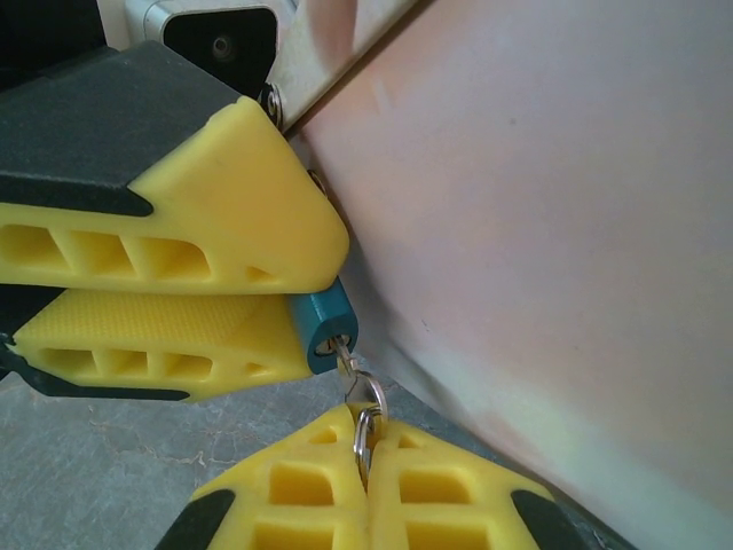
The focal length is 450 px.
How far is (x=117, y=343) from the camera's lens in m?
0.09

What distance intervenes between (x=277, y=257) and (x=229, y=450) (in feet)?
0.70

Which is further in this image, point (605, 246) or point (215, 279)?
point (215, 279)

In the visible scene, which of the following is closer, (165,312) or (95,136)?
(95,136)

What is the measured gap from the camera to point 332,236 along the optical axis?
0.09 m

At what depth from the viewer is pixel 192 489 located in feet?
0.81

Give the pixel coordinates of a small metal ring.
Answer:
(372, 401)

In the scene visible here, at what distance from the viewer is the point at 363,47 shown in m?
0.06

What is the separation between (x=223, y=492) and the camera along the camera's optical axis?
0.06m

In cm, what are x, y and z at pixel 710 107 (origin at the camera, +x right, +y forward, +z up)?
(2.6, 3.4, 1.2)

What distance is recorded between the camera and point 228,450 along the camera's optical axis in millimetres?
254

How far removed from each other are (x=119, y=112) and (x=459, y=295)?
6.7 centimetres

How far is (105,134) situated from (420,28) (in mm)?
54

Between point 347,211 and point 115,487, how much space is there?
283 mm

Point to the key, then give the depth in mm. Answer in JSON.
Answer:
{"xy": [344, 362], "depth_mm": 97}

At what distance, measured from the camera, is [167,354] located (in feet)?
0.33

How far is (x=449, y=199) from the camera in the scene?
0.206 ft

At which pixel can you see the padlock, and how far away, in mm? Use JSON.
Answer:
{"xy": [324, 324], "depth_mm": 86}

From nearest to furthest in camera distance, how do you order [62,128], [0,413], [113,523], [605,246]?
[605,246] < [62,128] < [113,523] < [0,413]

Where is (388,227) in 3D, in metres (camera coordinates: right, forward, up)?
(0.003, 0.082, 0.008)
